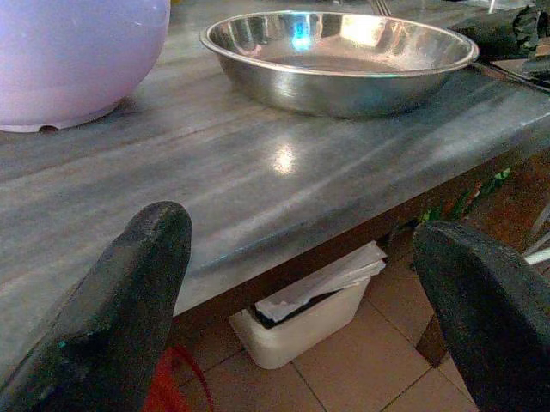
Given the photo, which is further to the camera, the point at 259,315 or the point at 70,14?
the point at 259,315

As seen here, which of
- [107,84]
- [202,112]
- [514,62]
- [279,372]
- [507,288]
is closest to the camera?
[507,288]

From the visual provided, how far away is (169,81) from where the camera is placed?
0.704 feet

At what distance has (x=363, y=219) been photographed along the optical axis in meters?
0.143

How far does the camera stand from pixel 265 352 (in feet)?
2.442

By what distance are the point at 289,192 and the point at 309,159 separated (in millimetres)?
26

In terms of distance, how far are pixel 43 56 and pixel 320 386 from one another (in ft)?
2.648

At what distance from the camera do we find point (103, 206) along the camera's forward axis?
0.406 feet

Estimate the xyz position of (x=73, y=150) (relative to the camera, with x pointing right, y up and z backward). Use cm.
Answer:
(-8.9, 2.3, -15.0)

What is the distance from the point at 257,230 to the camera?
0.120m

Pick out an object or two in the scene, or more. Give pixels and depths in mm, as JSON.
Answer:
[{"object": "steel bowl", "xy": [339, 60], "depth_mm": 252}, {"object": "white bin", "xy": [309, 310], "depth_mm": 691}]

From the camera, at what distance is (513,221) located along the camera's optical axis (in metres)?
0.541

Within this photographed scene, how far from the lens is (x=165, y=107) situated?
18.7 centimetres

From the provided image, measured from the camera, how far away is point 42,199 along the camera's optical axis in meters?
0.125

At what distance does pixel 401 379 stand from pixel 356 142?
786 millimetres

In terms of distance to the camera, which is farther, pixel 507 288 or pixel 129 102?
pixel 129 102

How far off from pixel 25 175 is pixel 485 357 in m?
0.161

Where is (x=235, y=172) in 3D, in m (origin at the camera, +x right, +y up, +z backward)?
(-0.018, 0.013, -0.144)
